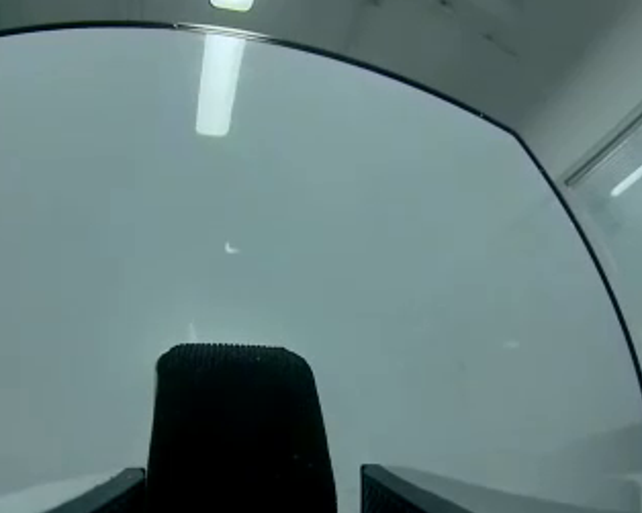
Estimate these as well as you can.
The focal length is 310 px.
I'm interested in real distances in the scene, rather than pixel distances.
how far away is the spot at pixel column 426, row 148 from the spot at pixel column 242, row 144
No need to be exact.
~0.18 metres

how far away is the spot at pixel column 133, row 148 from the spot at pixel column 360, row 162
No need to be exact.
~0.15 metres

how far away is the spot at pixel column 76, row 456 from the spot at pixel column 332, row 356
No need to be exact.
~0.11 metres

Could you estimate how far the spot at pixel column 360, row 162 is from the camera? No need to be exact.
~0.23 metres

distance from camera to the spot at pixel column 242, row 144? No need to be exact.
~0.19 metres

